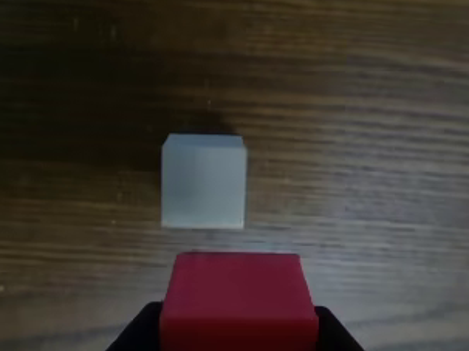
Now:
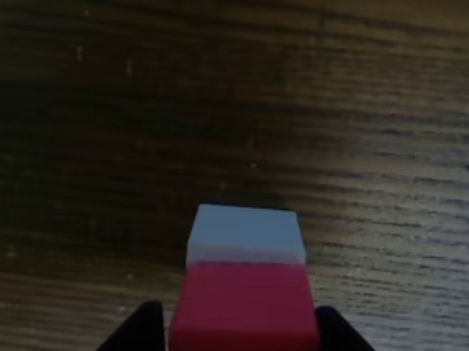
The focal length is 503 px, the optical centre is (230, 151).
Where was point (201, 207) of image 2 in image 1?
[170, 137]
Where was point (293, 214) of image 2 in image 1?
[240, 138]
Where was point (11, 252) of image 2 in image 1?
[25, 181]
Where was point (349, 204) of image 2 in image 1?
[281, 128]
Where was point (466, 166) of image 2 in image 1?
[364, 95]
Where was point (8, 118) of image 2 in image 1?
[21, 74]
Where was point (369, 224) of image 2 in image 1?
[297, 143]
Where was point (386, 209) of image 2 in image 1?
[309, 130]
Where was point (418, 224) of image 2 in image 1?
[333, 141]
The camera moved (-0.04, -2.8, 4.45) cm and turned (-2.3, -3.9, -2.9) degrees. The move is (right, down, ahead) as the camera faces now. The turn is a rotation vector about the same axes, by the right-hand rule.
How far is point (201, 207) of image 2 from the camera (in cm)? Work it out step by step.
In image 1: (170, 137)
Lens distortion: small
With the camera's turn undone = (170, 137) rotated by (2.3, 3.9, 2.9) degrees = (206, 115)
Shift in y = 115 - 207 = -92 px
Pixels from centre = 115 - 151 = -36 px
Depth = (focal length * move down - pixels from centre * move ahead) / shift = (503 * (-2.8) - (-36) * 4.45) / (-92) = (-1408.4 - (-160.2)) / (-92) = -1248.2 / (-92) = 13.6 cm
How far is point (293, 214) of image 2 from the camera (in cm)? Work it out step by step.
In image 1: (240, 138)
Lens distortion: small
With the camera's turn undone = (240, 138) rotated by (2.3, 3.9, 2.9) degrees = (276, 119)
Shift in y = 119 - 214 = -95 px
Pixels from centre = 119 - 151 = -32 px
Depth = (focal length * move down - pixels from centre * move ahead) / shift = (503 * (-2.8) - (-32) * 4.45) / (-95) = (-1408.4 - (-142.4)) / (-95) = -1266 / (-95) = 13.3 cm
